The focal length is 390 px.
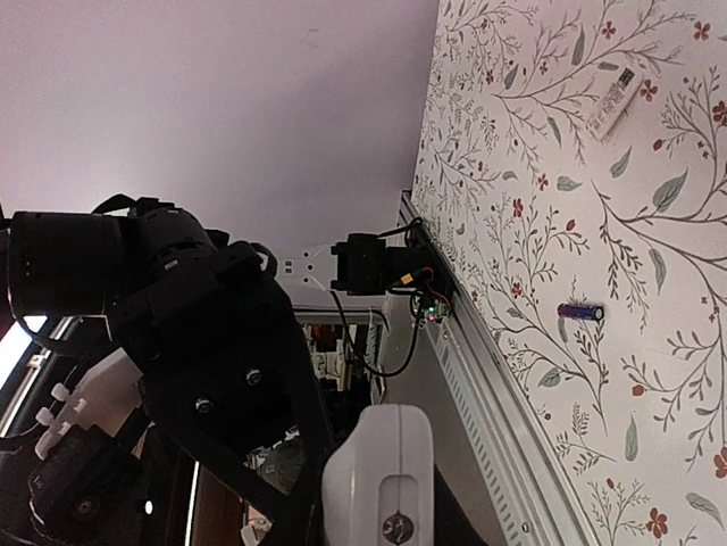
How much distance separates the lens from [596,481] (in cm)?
21.2

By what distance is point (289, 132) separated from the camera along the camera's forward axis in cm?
67.1

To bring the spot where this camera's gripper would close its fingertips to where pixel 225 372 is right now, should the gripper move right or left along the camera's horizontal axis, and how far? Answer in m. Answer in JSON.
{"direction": "left", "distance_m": 0.051}

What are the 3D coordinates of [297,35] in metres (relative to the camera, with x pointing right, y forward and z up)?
(-0.117, 0.576, 0.404)

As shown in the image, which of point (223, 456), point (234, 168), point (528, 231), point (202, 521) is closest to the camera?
point (223, 456)

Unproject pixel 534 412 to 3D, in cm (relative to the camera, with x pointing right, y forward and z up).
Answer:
(14.8, 30.2, -12.3)

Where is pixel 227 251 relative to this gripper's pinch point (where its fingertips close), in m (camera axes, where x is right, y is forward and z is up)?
(-0.053, 0.048, 0.060)

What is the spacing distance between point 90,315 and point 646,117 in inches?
13.44

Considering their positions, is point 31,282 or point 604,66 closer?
point 31,282

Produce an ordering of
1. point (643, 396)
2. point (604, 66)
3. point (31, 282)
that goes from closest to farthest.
point (31, 282), point (643, 396), point (604, 66)

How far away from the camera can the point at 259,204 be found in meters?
0.74

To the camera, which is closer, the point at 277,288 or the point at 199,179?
the point at 277,288

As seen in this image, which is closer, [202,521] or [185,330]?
[185,330]

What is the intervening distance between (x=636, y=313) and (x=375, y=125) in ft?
1.91

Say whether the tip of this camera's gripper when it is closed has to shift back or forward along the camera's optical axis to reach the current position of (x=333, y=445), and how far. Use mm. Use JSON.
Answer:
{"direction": "forward", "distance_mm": 26}

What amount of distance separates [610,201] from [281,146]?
1.939 ft

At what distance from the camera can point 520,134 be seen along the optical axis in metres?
0.33

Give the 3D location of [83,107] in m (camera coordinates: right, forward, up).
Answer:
(-0.551, 0.573, 0.320)

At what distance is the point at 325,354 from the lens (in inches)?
59.23

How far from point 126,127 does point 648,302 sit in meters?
0.81

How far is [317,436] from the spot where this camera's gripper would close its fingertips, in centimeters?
3.2

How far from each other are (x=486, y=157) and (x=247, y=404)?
370mm

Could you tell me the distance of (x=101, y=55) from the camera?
1.726 feet

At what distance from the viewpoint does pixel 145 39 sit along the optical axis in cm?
53.1

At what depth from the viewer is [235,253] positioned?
14.0 centimetres

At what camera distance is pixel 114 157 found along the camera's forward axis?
25.25 inches

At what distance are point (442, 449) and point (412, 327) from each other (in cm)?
21.8
